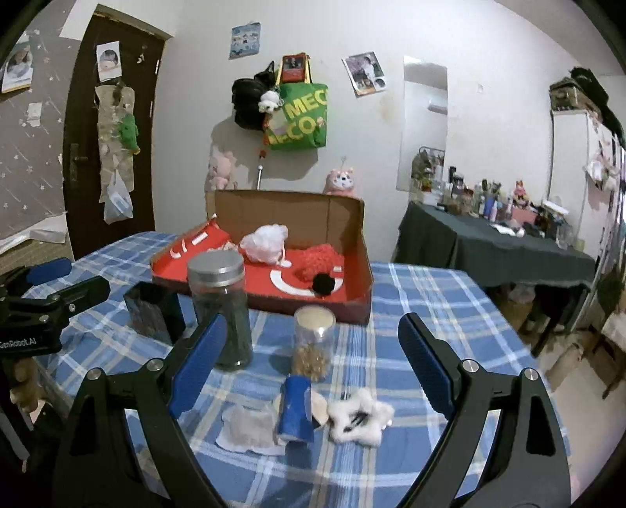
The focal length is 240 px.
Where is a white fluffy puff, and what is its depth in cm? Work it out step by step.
Location: (263, 238)
Endpoints: (240, 242), (284, 245)
Span in the image = √((284 − 240)² + (245 − 242)²) = 44 px
True span ≈ 9.1 cm
Distance from the camera = focal length × true span / span in the image = 240 × 9.1 / 44 = 49.6 cm
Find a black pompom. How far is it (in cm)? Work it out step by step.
Location: (324, 283)
Endpoints: (311, 283), (335, 286)
Span in the image = √((335 − 311)² + (286 − 283)²) = 24 px
True span ≈ 4.0 cm
Distance from the camera = focal length × true span / span in the image = 240 × 4.0 / 24 = 40.0 cm
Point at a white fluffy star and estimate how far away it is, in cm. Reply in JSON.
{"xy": [360, 420], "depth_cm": 17.8}
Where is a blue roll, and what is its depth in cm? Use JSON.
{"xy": [297, 408], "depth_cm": 17.6}
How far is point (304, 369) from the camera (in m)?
0.230
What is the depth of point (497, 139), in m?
1.128
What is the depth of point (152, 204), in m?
1.580
